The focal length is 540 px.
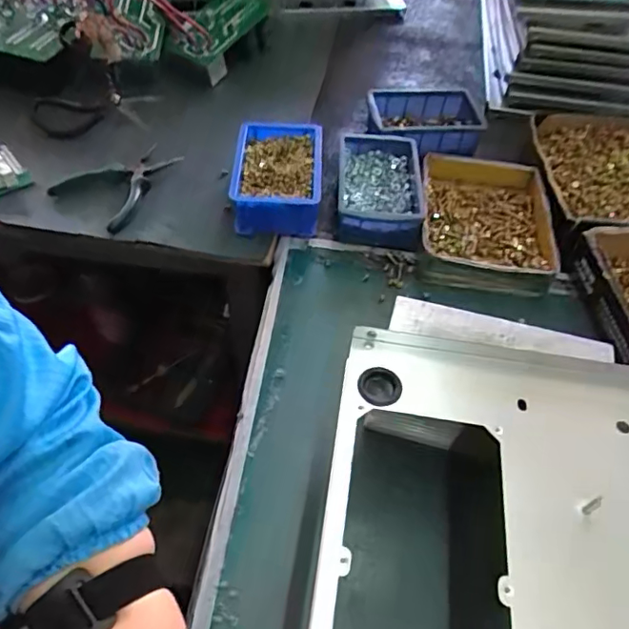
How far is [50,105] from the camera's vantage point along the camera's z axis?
2.309 feet

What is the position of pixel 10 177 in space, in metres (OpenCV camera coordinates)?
(-0.353, -0.158, 0.626)

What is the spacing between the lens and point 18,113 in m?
0.703

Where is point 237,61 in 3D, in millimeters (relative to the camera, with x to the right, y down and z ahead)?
(-122, -403, 862)

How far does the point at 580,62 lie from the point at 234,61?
51.0cm

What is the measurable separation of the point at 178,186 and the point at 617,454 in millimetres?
541

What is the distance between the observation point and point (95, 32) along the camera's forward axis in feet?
2.248

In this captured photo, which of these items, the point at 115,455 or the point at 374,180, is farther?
the point at 374,180

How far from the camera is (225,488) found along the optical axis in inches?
17.26

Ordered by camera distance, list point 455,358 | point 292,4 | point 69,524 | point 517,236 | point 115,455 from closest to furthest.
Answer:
point 69,524 → point 115,455 → point 455,358 → point 517,236 → point 292,4

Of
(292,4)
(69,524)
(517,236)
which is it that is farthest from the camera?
(292,4)

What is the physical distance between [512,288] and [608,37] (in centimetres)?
41.5

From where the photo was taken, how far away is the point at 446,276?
0.577 meters

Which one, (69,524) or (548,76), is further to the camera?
(548,76)

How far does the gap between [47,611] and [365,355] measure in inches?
9.59

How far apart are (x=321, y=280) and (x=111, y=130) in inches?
14.54

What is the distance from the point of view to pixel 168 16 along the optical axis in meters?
0.749

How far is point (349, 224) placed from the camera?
0.598 meters

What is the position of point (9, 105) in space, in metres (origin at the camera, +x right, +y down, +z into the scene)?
(-0.404, -0.276, 0.715)

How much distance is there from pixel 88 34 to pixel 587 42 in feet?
2.132

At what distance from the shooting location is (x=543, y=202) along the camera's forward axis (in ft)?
2.135

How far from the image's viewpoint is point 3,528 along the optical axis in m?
0.276

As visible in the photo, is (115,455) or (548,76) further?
(548,76)
